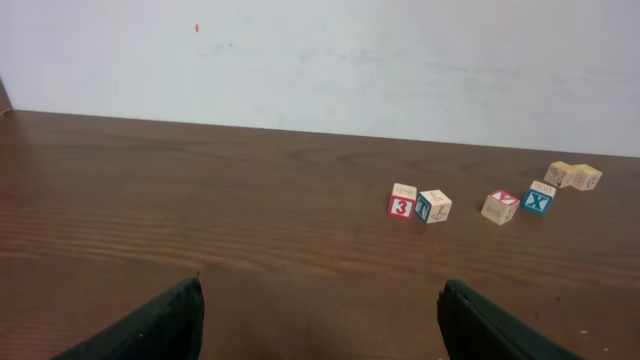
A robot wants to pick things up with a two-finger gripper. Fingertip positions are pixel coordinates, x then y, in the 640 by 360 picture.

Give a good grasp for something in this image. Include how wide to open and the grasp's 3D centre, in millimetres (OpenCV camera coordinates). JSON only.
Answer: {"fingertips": [[477, 198], [524, 228]], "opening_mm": 69, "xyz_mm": [232, 42, 422]}

